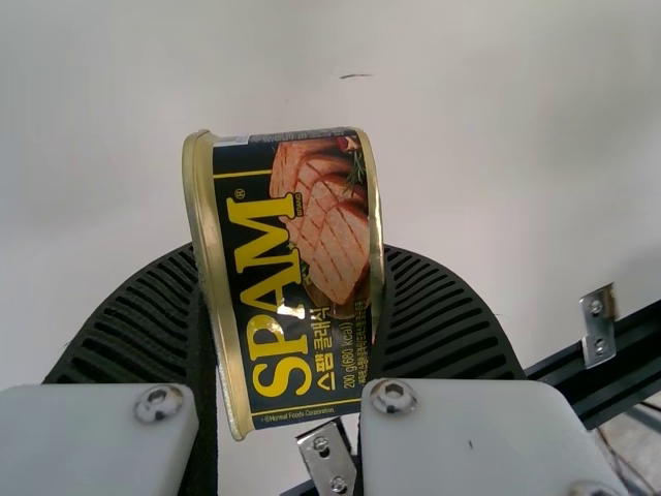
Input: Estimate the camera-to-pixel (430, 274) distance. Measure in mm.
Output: 112
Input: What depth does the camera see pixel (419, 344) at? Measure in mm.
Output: 87
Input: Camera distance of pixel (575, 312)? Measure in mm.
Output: 364
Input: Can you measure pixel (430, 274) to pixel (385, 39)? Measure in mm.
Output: 234
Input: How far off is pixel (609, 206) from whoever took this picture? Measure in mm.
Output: 358
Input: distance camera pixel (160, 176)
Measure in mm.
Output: 263
